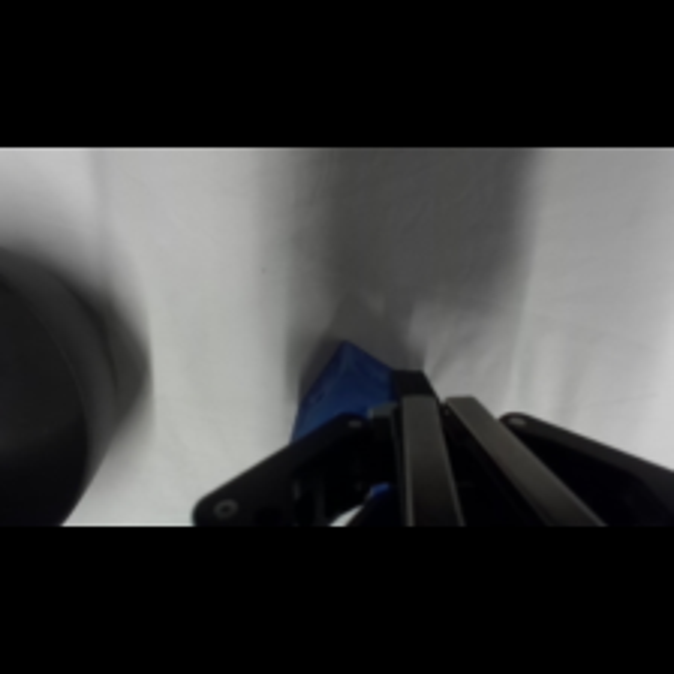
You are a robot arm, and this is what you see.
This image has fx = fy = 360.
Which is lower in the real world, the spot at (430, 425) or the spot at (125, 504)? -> the spot at (125, 504)
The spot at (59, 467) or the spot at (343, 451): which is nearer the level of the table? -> the spot at (59, 467)
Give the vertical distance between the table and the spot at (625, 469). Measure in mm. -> approx. 130 mm
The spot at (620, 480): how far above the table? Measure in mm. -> approx. 130 mm
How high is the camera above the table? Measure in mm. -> approx. 206 mm
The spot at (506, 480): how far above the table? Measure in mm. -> approx. 136 mm
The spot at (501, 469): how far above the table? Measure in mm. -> approx. 133 mm
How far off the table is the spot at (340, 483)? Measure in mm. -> approx. 112 mm
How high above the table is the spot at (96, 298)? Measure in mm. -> approx. 0 mm
